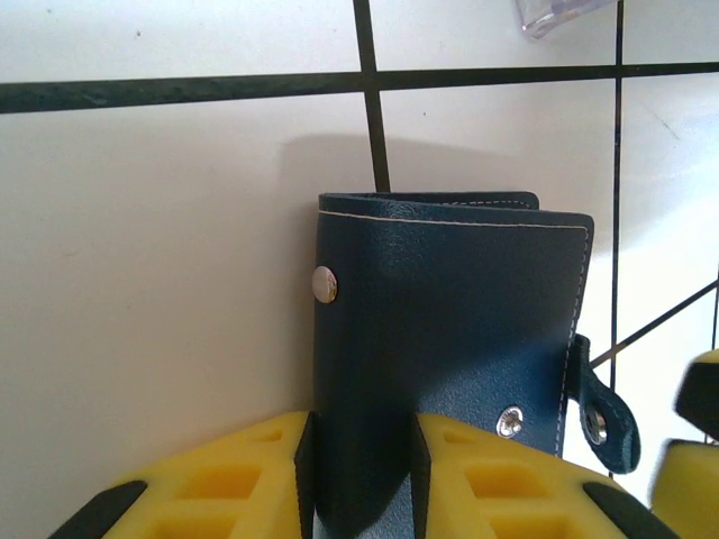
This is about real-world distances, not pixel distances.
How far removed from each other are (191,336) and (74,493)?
31 mm

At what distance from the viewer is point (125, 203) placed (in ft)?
0.232

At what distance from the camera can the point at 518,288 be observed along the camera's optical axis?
9.9 cm

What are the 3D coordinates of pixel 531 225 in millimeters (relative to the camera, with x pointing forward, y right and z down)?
(97, 38, -10)

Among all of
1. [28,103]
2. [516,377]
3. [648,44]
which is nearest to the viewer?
[28,103]

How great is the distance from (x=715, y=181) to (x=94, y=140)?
24.2cm

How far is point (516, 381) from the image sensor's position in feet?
0.350

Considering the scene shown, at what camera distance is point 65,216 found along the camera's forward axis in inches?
2.63

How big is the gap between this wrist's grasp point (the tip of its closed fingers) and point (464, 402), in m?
0.023

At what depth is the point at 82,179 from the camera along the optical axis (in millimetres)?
67

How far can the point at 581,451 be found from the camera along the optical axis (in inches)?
6.51

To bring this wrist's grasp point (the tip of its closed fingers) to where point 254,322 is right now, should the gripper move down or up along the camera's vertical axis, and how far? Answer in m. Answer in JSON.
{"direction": "up", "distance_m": 0.024}

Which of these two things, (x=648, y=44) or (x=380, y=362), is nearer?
(x=380, y=362)

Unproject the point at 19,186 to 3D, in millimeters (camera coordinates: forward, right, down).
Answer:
(63, -48, -12)

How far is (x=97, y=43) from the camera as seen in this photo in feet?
0.215

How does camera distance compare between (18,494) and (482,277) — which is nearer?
(18,494)

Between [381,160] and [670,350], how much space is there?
181 mm

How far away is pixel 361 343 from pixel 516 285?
0.040m

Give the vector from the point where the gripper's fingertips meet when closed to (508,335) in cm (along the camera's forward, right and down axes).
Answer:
(0.8, 3.3, -2.0)

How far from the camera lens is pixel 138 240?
7.3cm

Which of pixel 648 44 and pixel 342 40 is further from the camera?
pixel 648 44

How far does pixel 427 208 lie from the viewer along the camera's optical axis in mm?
80

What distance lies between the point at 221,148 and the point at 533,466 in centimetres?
7.4

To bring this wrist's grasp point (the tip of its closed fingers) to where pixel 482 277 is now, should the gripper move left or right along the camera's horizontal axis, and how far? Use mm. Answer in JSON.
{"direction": "right", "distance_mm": 24}

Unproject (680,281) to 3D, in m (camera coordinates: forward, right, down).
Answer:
(0.194, 0.143, 0.004)

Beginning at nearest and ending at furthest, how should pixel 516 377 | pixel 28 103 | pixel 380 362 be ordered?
pixel 28 103, pixel 380 362, pixel 516 377

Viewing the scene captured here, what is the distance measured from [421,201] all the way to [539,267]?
0.031m
